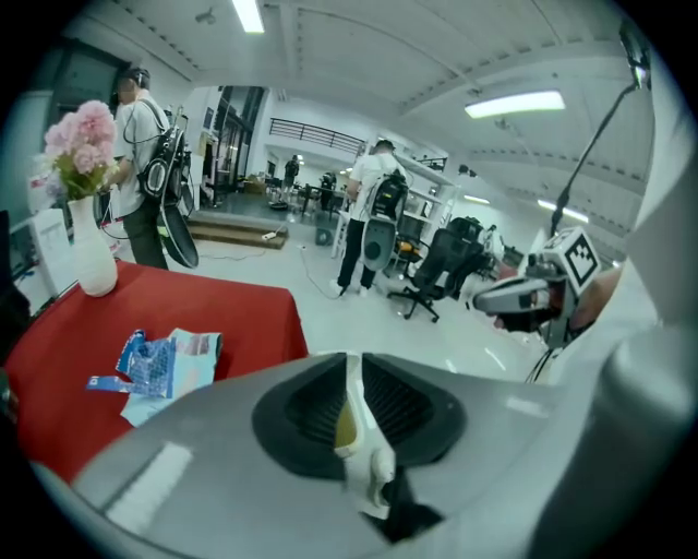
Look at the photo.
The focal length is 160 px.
(1) The point at (401, 201) and the point at (331, 295): which one is nearer to the camera? Answer in a sentence.
Solution: The point at (401, 201) sits closer.
(2) Check whether the distance from the camera to the point at (434, 326) is below 3 feet.
Solution: no
(3) Determine whether the point at (462, 356) is positioned farther from the camera than the point at (482, 334).
Solution: no
(4) Of the point at (260, 250) and the point at (307, 385), which sits deeper in the scene? Tell me briefly.
Solution: Looks like the point at (260, 250).
(5) The point at (401, 201) is how far from the point at (462, 356)? Answer in a sentence.
Solution: My estimate is 5 feet.
(6) How far apart are the point at (260, 250) and the point at (434, 326) in real space, point to point? Tell me briefly.
Solution: 8 feet
